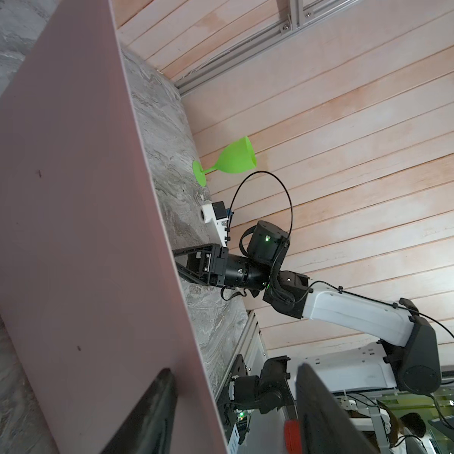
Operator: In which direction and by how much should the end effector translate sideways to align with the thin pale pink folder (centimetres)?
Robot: 8.7 centimetres left or so.
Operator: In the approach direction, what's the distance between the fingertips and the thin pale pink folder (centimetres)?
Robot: About 5.9 centimetres, forward only.
